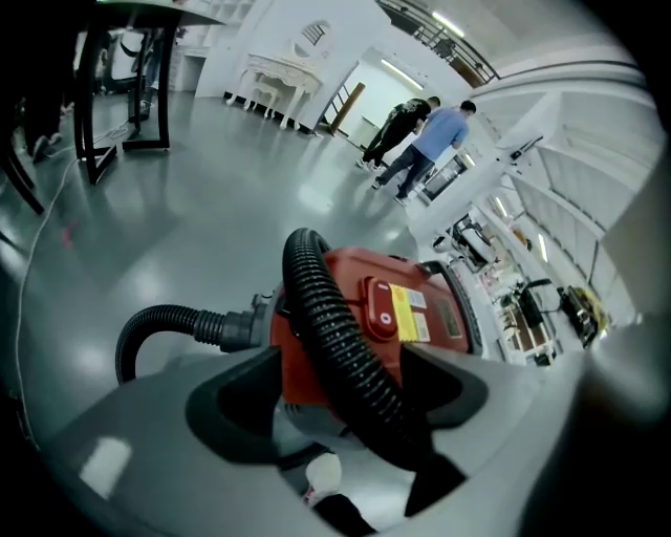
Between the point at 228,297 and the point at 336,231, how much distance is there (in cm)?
66.2

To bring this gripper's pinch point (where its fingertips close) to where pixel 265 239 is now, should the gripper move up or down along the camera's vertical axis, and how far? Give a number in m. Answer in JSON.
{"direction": "up", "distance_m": 0.169}

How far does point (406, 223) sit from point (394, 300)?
189.7 centimetres

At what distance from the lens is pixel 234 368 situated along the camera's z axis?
3.02 inches

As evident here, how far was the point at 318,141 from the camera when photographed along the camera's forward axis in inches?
77.50

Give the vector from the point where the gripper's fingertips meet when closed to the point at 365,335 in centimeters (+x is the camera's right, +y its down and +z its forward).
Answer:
(1.1, -0.1, 0.7)

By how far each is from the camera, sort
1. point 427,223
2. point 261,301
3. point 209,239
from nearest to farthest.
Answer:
1. point 261,301
2. point 209,239
3. point 427,223

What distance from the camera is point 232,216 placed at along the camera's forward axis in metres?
0.58

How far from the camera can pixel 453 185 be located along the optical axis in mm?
1322

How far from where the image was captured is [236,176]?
0.71 metres

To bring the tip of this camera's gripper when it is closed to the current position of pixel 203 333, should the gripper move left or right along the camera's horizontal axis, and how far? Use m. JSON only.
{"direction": "left", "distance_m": 0.184}

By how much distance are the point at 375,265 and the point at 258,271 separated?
48.6 centimetres

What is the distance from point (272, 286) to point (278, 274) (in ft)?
0.19

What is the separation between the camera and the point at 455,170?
4773 millimetres

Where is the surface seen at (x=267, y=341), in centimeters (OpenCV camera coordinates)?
(-7.5, 7.6, 14.6)

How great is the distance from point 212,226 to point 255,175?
48.4 cm

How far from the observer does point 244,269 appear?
0.50 m

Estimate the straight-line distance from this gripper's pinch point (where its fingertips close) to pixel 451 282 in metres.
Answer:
0.13

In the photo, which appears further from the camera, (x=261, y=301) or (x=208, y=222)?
(x=208, y=222)

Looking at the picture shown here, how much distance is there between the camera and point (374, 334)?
0.378 ft

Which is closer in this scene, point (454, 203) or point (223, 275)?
point (223, 275)

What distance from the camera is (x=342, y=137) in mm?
3381

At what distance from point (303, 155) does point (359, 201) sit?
0.73 metres

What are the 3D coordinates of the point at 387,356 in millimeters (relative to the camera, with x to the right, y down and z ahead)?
(37, 71, 114)

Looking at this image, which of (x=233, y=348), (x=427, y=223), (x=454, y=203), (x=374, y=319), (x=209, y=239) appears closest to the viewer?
(x=374, y=319)

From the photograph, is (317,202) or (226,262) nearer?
(226,262)

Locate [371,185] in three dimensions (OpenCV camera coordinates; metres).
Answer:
(0.420, -1.117, 1.973)
